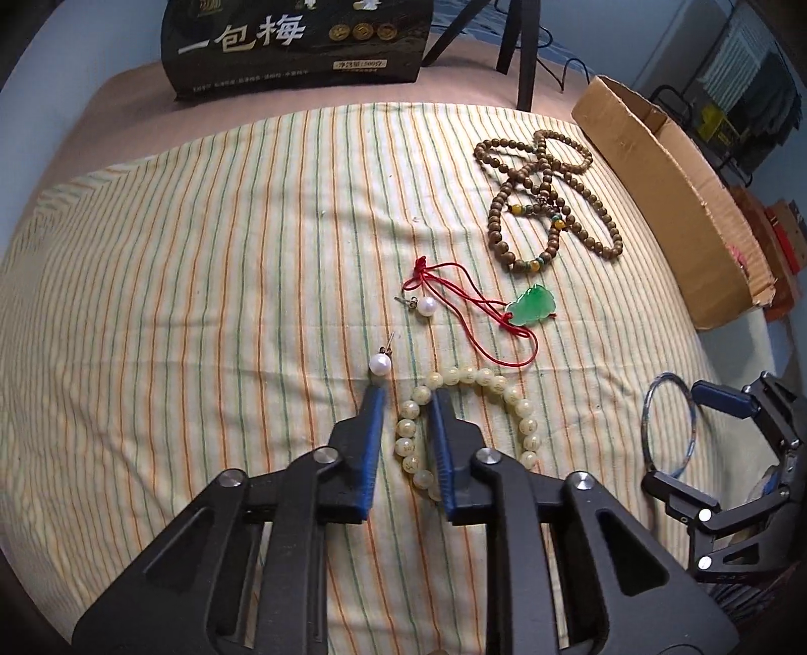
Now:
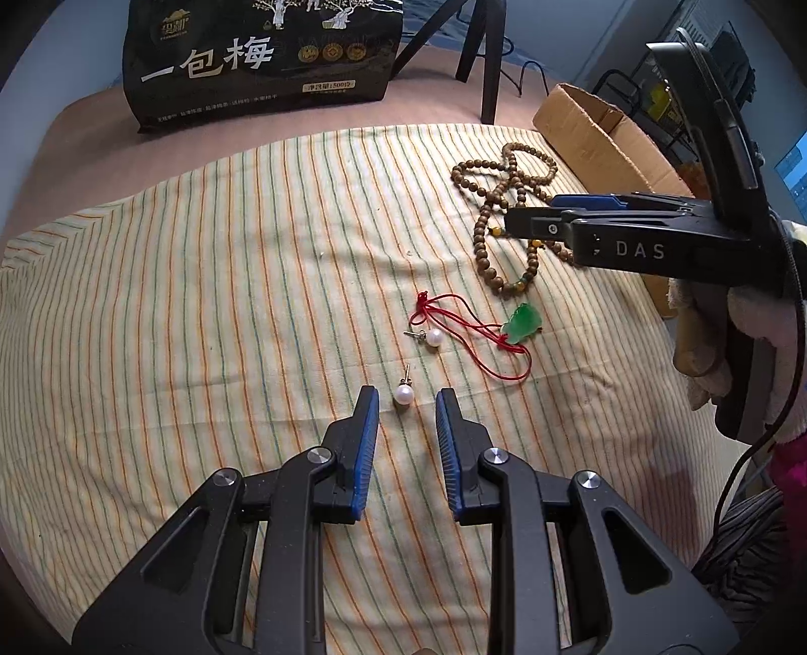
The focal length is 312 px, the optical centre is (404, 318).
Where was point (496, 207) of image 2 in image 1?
[519, 186]
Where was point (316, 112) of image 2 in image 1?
[346, 88]
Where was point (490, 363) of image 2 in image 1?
[487, 344]
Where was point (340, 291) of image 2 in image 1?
[335, 249]
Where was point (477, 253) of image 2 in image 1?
[490, 226]
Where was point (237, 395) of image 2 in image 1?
[211, 339]
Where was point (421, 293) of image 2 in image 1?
[420, 259]
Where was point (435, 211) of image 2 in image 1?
[451, 183]
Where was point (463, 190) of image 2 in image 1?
[484, 166]
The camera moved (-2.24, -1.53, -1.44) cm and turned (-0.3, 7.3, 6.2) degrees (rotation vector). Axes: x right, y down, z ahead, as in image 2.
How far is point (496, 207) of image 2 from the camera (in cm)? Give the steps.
In image 1: (519, 186)
Lens distortion: too large to triangulate
Depth ≈ 20.0 cm
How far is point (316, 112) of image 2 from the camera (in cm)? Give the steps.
In image 1: (346, 88)
Lens distortion: too large to triangulate
Depth ≈ 21.1 cm
